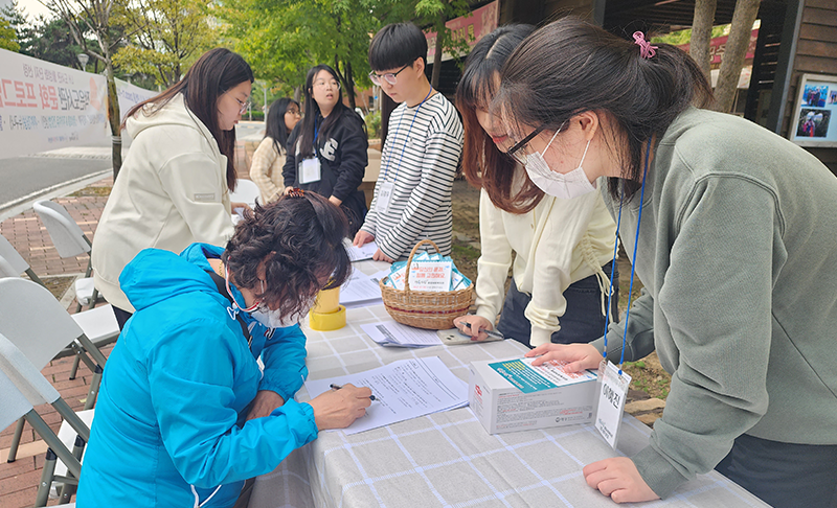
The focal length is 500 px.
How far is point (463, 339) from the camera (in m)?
1.598
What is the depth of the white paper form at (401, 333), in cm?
161.8
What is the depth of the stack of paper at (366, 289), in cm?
202.1
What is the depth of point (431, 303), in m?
1.641
